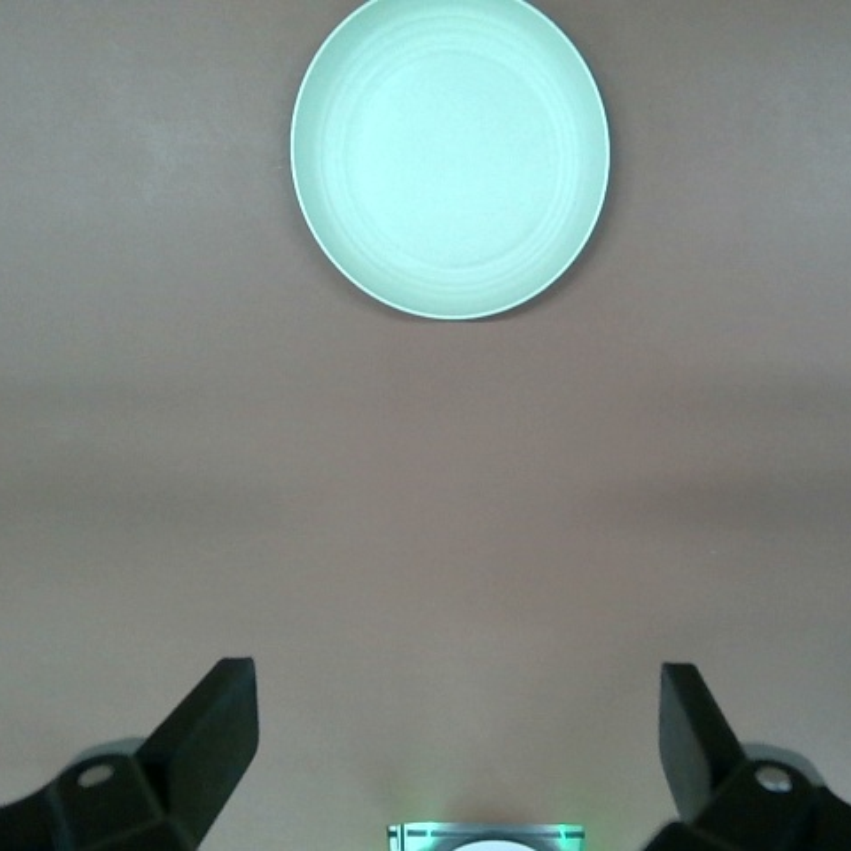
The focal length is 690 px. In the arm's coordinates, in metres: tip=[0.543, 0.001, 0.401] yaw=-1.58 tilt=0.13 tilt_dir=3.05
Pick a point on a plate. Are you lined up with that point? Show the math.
Plate: at (452, 151)
Going straight down, the gripper lands at: (496, 379)
Gap right in the picture ≈ -0.029 m
Gap up in the picture ≈ 0.172 m
Picture right, in the arm's axes = (cos(yaw), sin(yaw)) = (cos(-1.58), sin(-1.58)) = (-0.009, -1.000)
Picture up, in the arm's axes = (-sin(yaw), cos(yaw)) = (1.000, -0.009)
Move = gap right × picture right + gap up × picture up = -0.029 × (-0.009, -1.000) + 0.172 × (1.000, -0.009) = (0.172, 0.027) m
New position = tip + move = (0.543, 0.001) + (0.172, 0.027) = (0.715, 0.028) m
Length of the move = √(0.172² + 0.027²) = 0.174 m
Lined up (within 0.02 m)? 0.174 ≥ 0.02, so no
